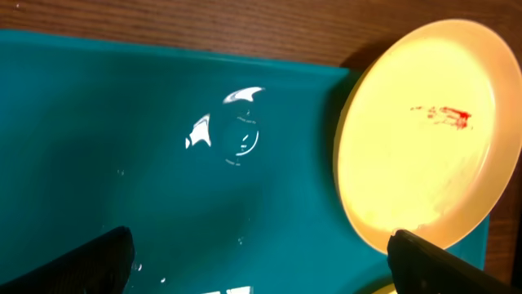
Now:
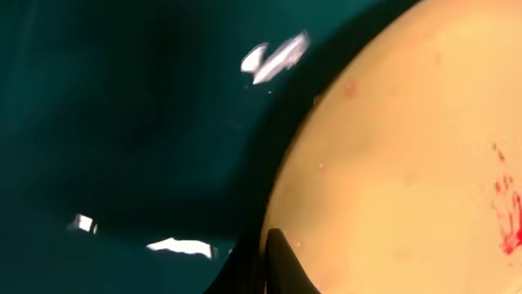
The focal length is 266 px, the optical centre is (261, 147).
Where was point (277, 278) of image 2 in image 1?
on the gripper
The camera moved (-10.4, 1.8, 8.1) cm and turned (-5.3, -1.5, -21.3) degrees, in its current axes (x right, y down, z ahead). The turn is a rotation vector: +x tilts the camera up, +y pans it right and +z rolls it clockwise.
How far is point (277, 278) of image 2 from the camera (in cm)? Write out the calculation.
Match in image 1: it moves with the camera, so can't triangulate
Estimated depth: about 6.1 cm
